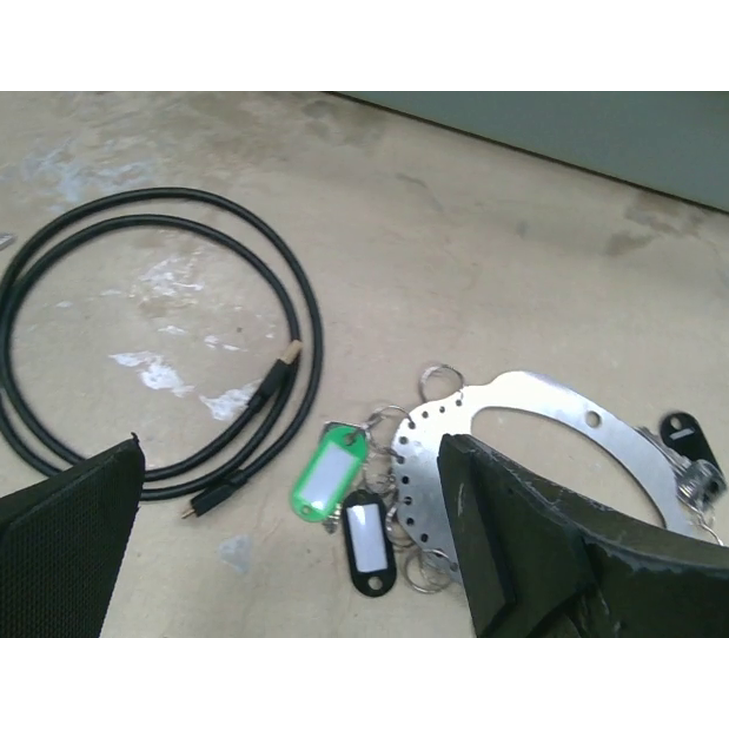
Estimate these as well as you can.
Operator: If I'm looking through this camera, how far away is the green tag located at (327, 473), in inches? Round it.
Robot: 10 inches
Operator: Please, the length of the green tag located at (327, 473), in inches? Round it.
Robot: 2 inches
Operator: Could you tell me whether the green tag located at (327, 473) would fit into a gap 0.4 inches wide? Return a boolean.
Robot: false
